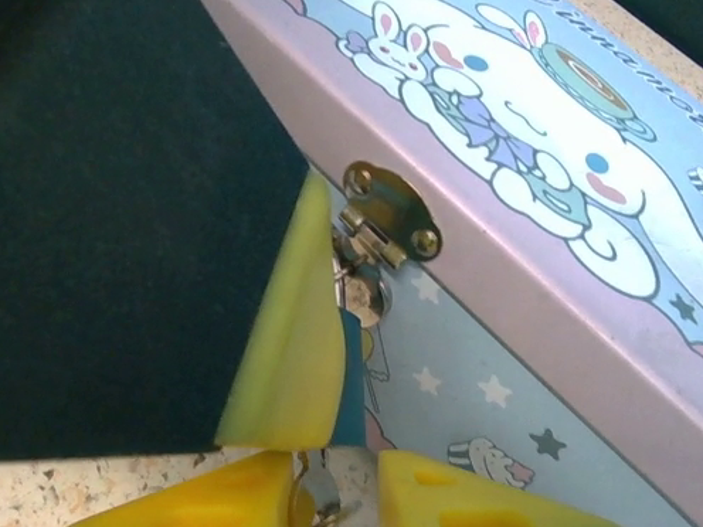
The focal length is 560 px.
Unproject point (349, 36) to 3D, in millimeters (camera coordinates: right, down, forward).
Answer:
(-1, -47, 115)

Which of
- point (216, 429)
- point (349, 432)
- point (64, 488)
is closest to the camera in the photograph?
point (216, 429)

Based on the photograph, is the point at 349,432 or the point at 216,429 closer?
the point at 216,429

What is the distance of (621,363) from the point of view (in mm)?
90

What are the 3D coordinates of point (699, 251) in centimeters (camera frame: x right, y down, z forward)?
(7.2, -0.2, 11.7)

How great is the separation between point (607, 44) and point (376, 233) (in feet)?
0.36

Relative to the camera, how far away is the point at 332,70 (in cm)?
10.5

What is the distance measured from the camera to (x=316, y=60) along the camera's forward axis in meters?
0.10

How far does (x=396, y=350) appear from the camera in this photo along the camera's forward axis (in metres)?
0.12

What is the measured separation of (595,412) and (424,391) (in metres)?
0.04

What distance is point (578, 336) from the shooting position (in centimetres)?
9.3

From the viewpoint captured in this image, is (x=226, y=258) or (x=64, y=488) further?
(x=64, y=488)

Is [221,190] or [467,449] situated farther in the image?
[467,449]

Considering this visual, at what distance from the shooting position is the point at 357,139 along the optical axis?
4.02 inches

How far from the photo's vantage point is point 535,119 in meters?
0.12

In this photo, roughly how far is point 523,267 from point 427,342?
0.03m

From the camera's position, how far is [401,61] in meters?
0.12

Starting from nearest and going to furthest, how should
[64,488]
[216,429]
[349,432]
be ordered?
1. [216,429]
2. [349,432]
3. [64,488]

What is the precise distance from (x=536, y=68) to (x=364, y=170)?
64 mm

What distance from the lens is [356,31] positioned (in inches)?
4.60

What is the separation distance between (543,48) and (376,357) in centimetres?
9.2

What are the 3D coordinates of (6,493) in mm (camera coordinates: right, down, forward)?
(-73, 49, 112)

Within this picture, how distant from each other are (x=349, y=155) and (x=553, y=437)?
0.216 ft
